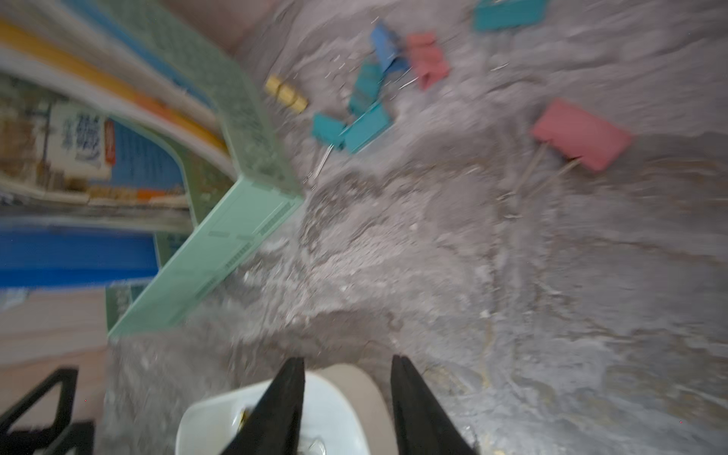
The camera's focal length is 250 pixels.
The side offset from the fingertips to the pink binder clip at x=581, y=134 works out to 15.9 centimeters to the right.
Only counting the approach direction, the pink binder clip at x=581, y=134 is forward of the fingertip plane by 12.1 centimeters.
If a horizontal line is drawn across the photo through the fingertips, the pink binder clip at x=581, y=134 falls above it.
